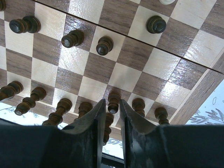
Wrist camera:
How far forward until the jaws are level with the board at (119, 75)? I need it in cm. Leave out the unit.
2.8

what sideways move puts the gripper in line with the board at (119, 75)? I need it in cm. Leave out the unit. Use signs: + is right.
0.8

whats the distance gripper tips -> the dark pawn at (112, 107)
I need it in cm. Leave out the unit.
0.4

